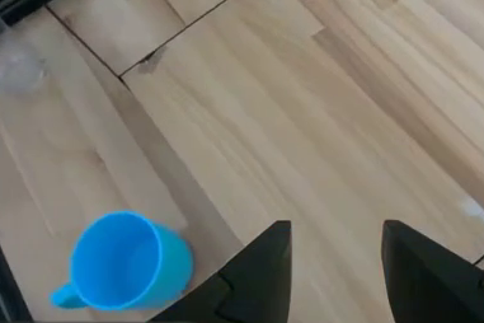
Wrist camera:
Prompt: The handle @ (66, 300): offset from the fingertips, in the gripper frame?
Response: left: 0.227 metres, down: 0.190 metres, forward: 0.208 metres

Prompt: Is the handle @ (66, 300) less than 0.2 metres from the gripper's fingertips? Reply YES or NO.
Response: NO

